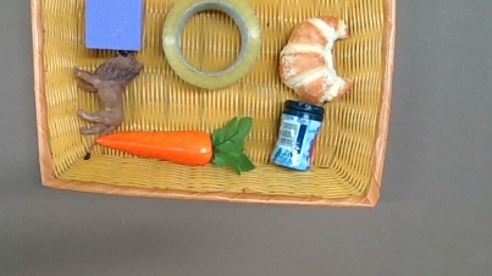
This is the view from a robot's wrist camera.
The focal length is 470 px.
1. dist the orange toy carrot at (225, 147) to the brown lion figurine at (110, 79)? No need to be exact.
6 inches
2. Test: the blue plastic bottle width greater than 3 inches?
nope
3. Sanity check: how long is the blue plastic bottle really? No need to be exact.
3 inches
